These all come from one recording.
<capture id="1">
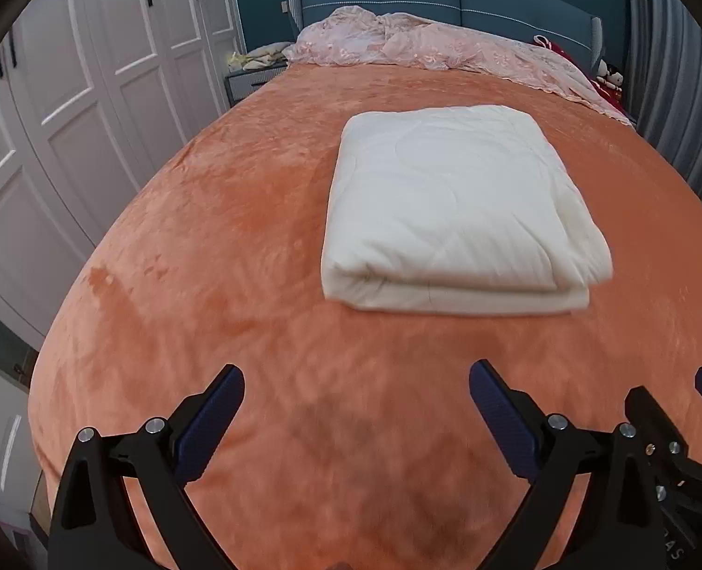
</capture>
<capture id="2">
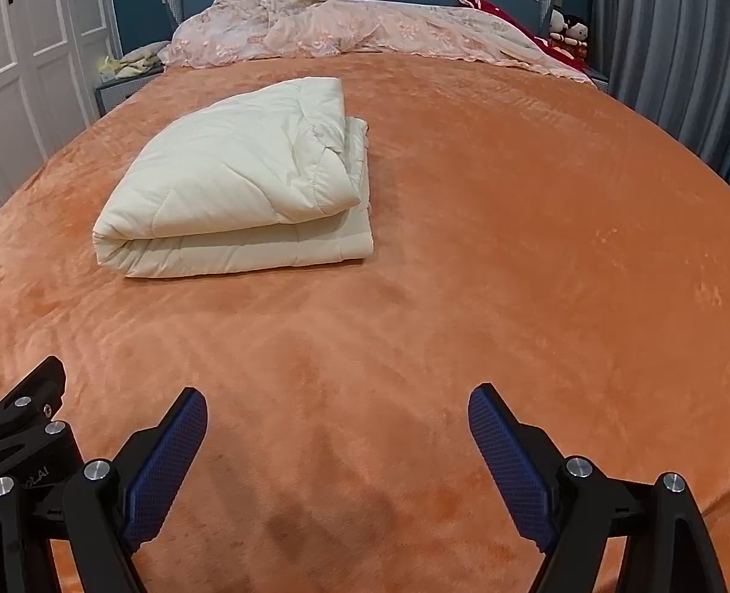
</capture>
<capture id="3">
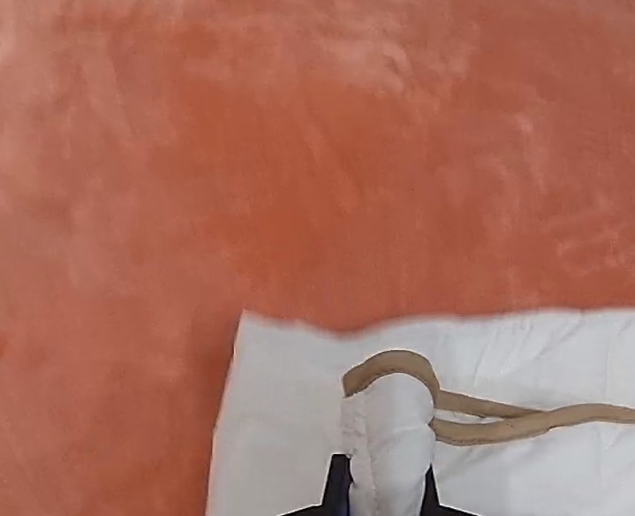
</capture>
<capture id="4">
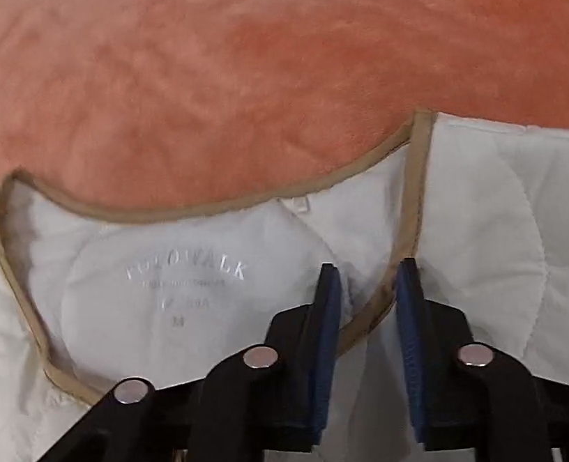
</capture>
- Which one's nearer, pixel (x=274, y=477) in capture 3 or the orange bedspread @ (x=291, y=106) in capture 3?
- pixel (x=274, y=477) in capture 3
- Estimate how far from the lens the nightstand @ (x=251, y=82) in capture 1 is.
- 133.6 centimeters
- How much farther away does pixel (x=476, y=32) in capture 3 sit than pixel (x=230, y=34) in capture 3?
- 8.9 centimeters
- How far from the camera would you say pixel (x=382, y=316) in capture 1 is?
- 24.8 centimeters
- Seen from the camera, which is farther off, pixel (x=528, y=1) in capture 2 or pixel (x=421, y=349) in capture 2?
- pixel (x=528, y=1) in capture 2
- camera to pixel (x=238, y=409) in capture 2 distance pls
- 22.7 centimeters
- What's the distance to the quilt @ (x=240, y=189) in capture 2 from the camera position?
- 26.5 centimeters
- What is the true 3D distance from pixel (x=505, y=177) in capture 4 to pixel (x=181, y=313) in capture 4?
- 10.5 centimeters
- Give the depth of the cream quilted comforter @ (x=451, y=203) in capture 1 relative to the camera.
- 18.7 centimeters
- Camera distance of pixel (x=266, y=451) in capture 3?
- 17.4 centimeters
